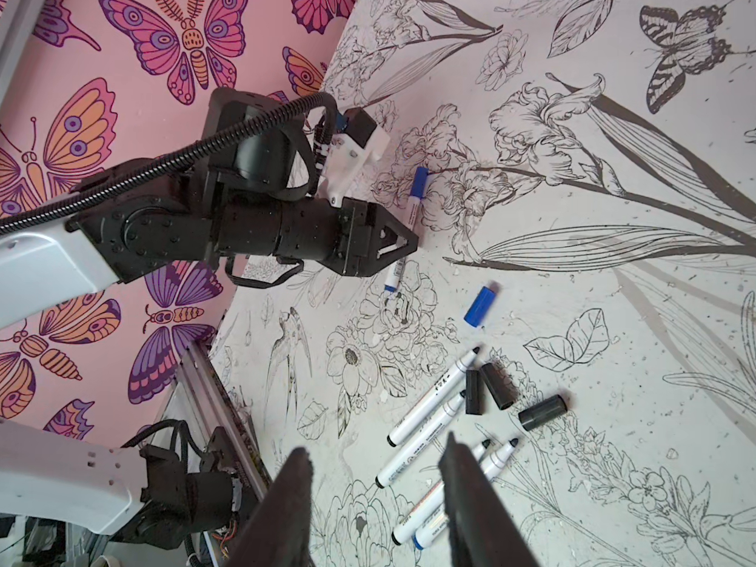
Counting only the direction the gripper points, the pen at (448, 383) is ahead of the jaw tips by 0.21 meters.
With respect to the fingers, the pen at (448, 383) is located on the right.
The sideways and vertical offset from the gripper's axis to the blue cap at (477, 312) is 0.10 meters right and 0.14 meters down.
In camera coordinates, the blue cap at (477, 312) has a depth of 0.37 meters.
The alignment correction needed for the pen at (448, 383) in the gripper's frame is 0.07 meters right and 0.19 meters down.
